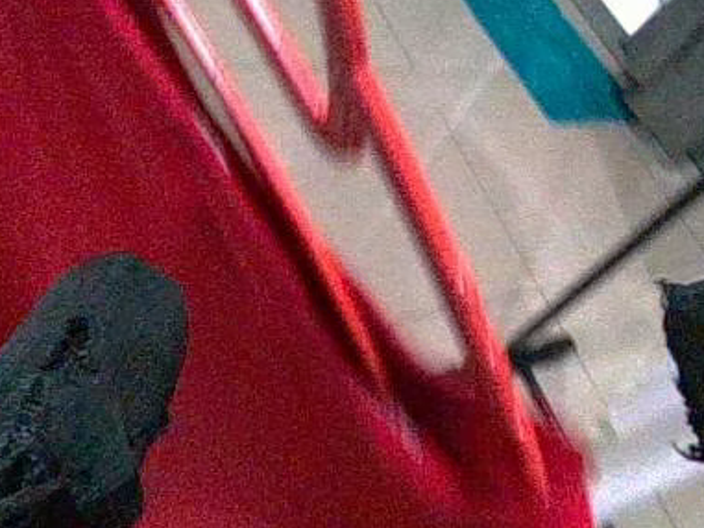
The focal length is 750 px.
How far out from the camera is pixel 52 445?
0.220 feet

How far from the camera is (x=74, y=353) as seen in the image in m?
0.07

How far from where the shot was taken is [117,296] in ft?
0.28

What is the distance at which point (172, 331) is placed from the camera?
0.10 m

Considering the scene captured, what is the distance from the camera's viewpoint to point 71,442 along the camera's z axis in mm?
69

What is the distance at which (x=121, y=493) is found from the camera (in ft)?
0.25

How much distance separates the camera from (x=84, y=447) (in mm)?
71

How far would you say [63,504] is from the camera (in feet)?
0.22

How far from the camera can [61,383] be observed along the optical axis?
7.1 centimetres

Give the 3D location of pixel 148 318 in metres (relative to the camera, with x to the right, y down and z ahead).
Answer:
(-0.024, 0.007, 0.091)
